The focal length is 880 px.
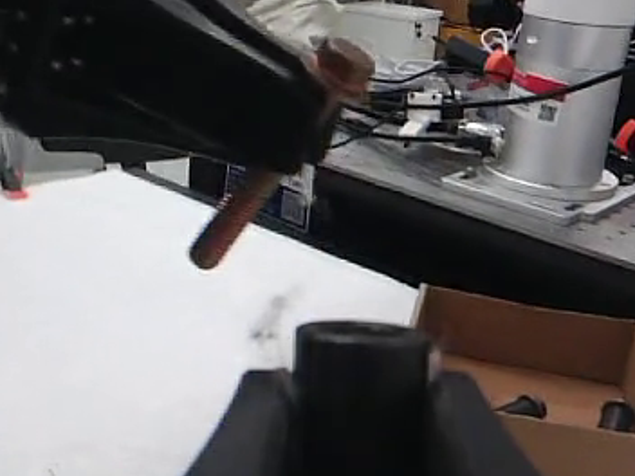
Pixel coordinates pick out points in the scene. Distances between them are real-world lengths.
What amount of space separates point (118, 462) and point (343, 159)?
44.1 centimetres

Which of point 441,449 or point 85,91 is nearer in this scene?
point 441,449

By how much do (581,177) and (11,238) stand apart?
0.48 m

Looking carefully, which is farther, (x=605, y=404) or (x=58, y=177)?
(x=58, y=177)

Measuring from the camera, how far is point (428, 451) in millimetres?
107

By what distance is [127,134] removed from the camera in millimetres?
221

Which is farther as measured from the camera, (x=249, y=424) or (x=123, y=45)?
(x=123, y=45)

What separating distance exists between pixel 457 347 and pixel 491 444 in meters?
0.52

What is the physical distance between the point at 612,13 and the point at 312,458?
0.68m

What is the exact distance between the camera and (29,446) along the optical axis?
465 millimetres

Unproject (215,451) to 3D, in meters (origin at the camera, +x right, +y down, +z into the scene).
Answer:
(-0.011, 0.022, 0.094)

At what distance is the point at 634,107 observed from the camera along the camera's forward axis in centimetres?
95.0

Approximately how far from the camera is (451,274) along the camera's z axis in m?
0.76

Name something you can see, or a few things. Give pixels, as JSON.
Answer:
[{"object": "cardboard box", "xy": [536, 464]}]

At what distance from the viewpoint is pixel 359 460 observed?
0.11 meters

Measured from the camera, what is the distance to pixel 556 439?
0.47 metres

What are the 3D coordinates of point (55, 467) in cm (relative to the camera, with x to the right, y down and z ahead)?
(-13.0, 11.4, 44.9)

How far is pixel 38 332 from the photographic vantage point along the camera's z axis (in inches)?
22.62
